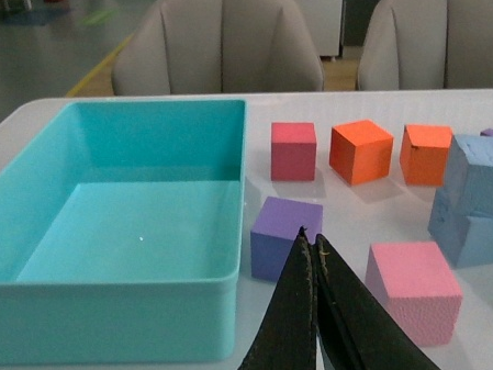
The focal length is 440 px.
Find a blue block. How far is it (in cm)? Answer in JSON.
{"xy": [486, 172], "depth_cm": 39.6}
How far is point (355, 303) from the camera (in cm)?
7.5
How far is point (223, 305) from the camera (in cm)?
31.1
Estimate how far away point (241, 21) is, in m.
1.007
